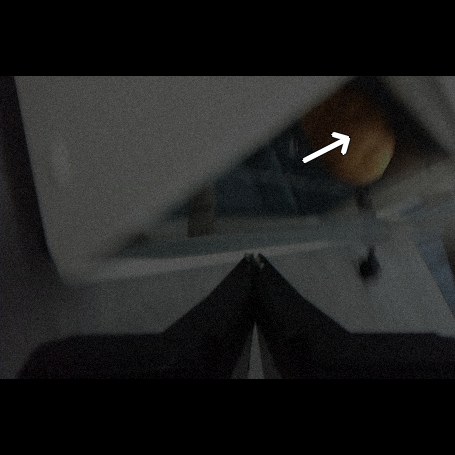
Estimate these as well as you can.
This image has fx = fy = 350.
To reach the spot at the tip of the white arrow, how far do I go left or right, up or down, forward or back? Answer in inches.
3.0 in right; 0.4 in up; 7.4 in forward.
